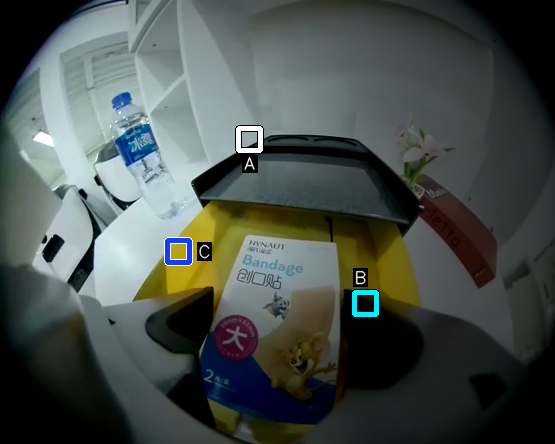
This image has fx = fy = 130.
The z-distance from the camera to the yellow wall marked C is ten centimetres.
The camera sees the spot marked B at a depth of four centimetres.
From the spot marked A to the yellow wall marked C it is thirty-six centimetres.
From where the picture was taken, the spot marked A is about thirty-four centimetres away.
